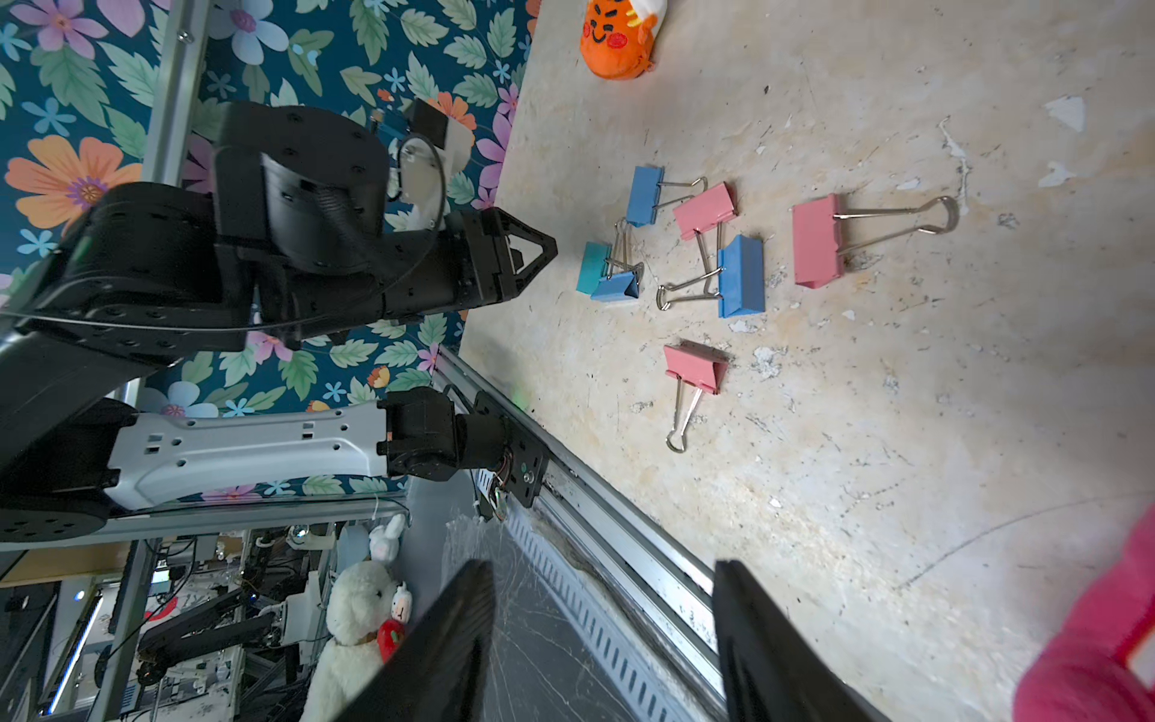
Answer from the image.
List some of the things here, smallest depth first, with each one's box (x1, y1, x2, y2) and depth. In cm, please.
1. pink binder clip: [792, 194, 959, 289]; 24.9 cm
2. bright pink object: [792, 194, 842, 289]; 25.1 cm
3. blue binder clip: [718, 235, 766, 318]; 28.3 cm
4. pink binder clip: [664, 342, 728, 454]; 30.6 cm
5. bright pink object: [665, 345, 728, 395]; 31.2 cm
6. pink binder clip: [674, 183, 736, 241]; 31.8 cm
7. blue binder clip: [626, 166, 706, 227]; 38.6 cm
8. blue binder clip: [591, 219, 644, 303]; 38.9 cm
9. orange plush toy: [581, 0, 667, 80]; 40.0 cm
10. blue binder clip: [576, 242, 611, 295]; 43.1 cm
11. white teddy bear: [301, 561, 399, 722]; 66.2 cm
12. white plush bunny: [369, 514, 405, 564]; 74.8 cm

